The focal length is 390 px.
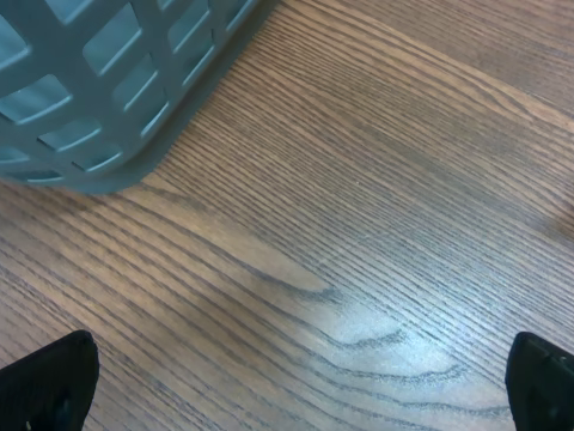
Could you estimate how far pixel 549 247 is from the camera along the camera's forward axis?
197 mm

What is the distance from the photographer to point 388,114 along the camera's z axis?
0.736 ft

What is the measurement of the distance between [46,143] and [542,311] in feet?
0.749

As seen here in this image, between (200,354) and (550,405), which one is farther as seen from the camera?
(200,354)

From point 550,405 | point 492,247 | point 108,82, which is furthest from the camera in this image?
point 492,247

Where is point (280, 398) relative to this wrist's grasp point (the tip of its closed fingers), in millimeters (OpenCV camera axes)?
(-4, 50, 83)

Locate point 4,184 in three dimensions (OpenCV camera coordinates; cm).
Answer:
(-15.5, -1.7, 21.5)

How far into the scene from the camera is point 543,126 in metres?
0.220

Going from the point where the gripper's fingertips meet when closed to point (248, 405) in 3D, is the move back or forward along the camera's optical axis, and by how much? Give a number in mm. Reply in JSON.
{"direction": "forward", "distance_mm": 82}

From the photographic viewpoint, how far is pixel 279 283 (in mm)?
195

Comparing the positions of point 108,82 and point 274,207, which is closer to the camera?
point 108,82

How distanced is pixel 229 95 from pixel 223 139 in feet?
0.097

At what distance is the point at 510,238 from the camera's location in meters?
0.199

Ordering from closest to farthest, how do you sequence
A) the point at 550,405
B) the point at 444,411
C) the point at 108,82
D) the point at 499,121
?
1. the point at 550,405
2. the point at 108,82
3. the point at 444,411
4. the point at 499,121

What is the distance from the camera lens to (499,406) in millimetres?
174

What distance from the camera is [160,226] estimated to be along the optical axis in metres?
0.205

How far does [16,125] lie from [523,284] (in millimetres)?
224

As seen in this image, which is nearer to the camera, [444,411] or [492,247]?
[444,411]

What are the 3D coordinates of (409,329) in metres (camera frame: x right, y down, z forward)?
(0.059, 0.055, 0.186)

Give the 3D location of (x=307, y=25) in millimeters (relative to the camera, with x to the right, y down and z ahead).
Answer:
(14, -121, 246)

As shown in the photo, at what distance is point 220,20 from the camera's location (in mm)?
175

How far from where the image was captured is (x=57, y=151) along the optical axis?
0.469 ft

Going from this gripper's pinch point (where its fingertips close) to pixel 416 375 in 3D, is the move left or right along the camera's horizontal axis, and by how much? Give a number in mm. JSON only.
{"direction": "right", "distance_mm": 59}

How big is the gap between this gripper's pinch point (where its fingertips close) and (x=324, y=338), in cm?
9.5

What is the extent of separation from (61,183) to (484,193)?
0.211m

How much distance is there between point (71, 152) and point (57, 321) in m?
0.092

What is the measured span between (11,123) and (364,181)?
0.512 ft
